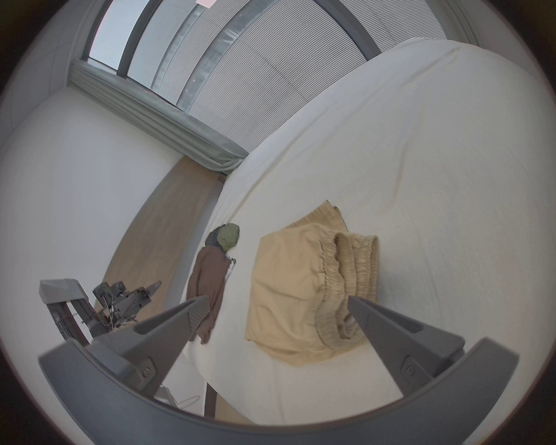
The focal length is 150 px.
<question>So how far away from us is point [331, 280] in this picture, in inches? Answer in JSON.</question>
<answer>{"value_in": 7.6}</answer>
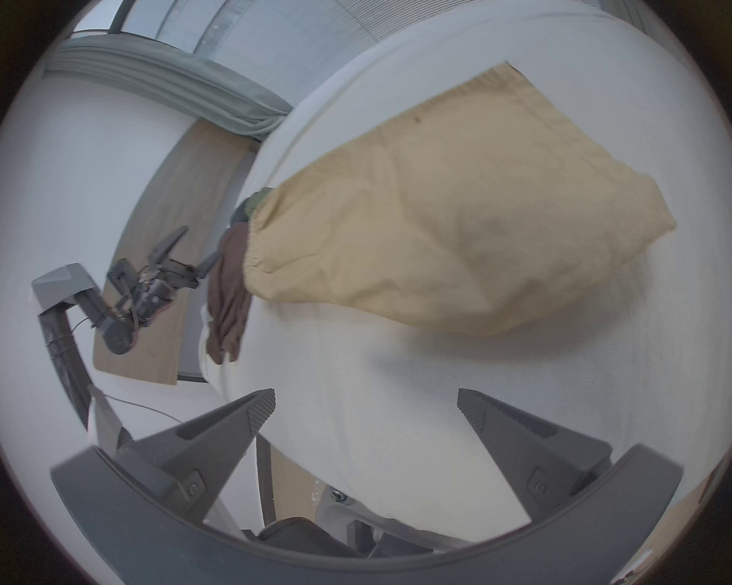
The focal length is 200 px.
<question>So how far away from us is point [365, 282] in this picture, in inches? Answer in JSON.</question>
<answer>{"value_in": 6.6}</answer>
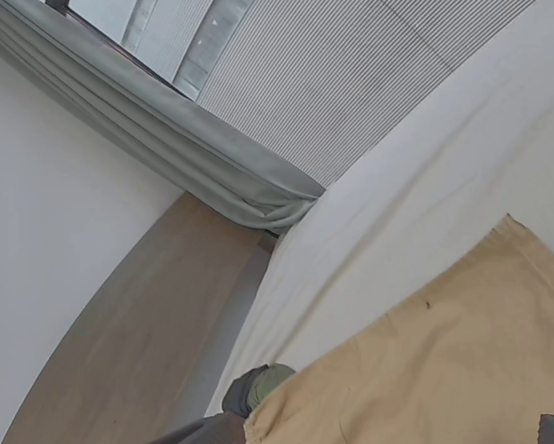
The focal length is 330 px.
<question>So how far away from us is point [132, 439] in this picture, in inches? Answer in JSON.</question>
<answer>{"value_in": 32.5}</answer>
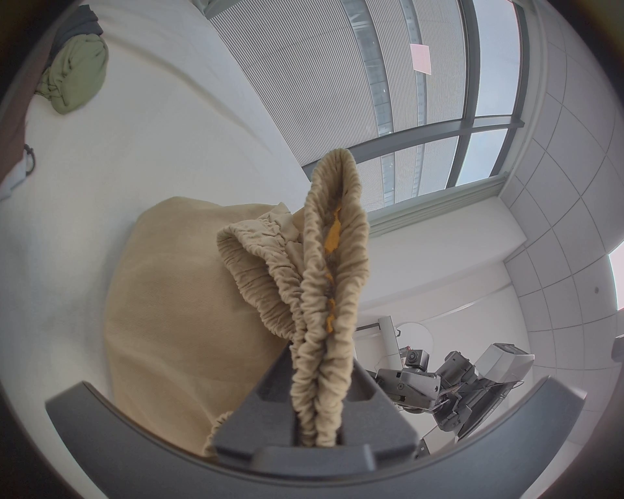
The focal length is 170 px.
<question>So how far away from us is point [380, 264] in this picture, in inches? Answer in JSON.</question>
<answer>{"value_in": 76.6}</answer>
